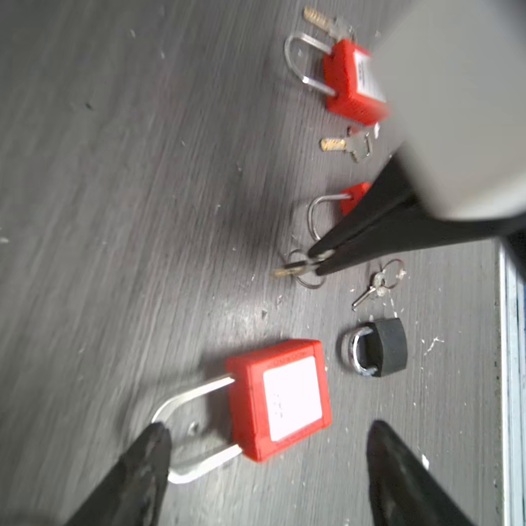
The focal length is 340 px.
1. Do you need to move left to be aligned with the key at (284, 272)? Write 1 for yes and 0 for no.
0
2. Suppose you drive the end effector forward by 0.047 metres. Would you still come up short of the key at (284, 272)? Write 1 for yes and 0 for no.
1
